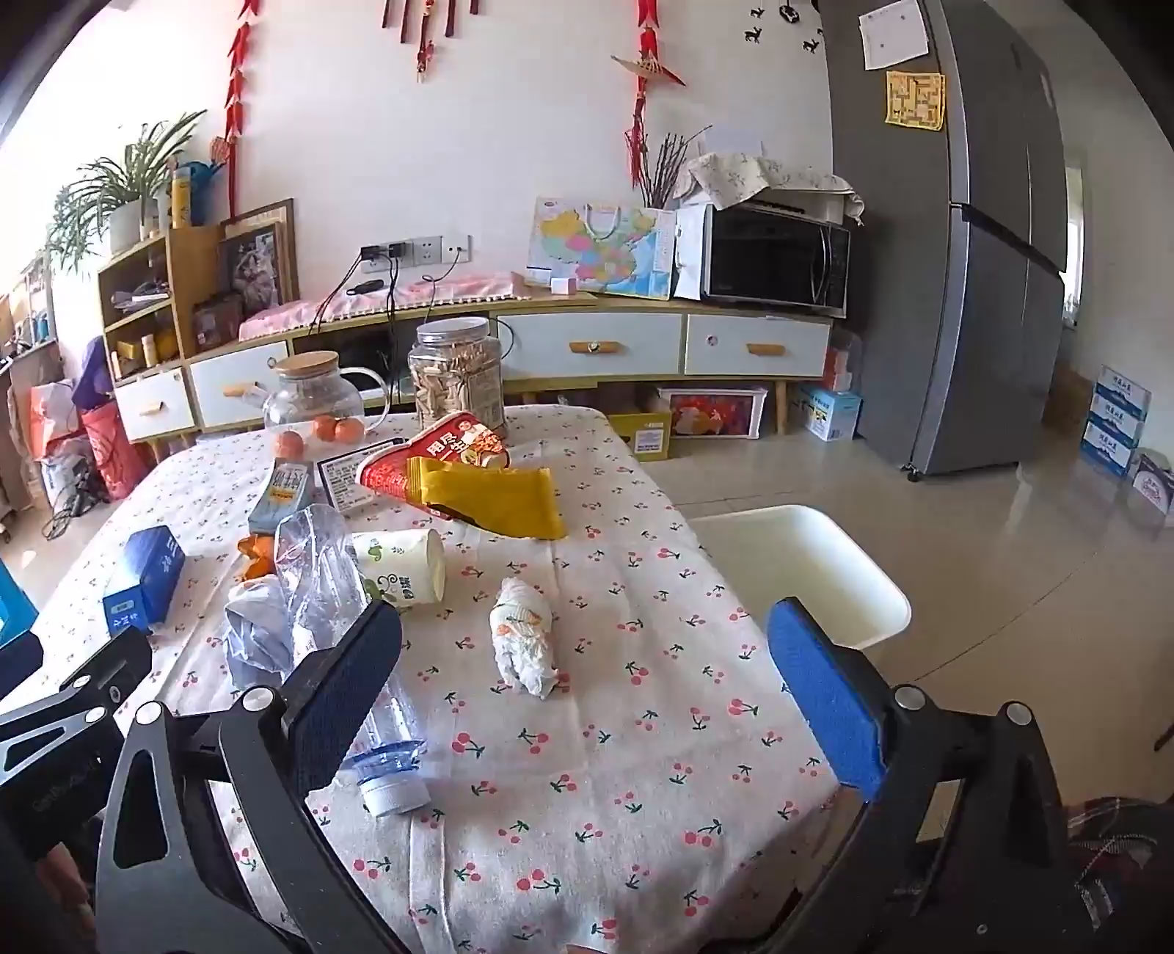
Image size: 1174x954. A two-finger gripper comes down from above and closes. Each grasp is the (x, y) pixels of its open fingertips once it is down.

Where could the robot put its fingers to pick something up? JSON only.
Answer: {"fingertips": [[477, 638], [569, 633]]}

